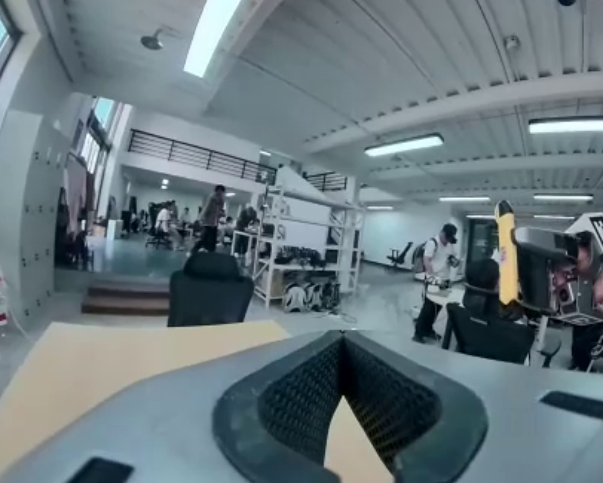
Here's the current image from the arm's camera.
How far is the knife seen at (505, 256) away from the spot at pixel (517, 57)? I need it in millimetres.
2236 mm
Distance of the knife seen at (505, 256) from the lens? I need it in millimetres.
221 mm
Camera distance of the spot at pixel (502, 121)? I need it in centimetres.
183.2 cm
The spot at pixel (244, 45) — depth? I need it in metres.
1.504 m
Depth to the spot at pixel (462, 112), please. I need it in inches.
69.2 in
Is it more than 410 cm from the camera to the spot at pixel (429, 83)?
No
